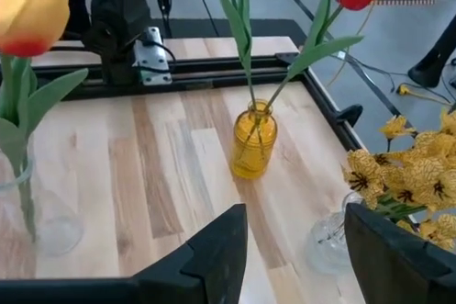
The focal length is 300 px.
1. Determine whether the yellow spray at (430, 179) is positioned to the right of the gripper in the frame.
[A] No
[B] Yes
B
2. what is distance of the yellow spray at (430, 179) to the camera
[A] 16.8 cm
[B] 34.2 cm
A
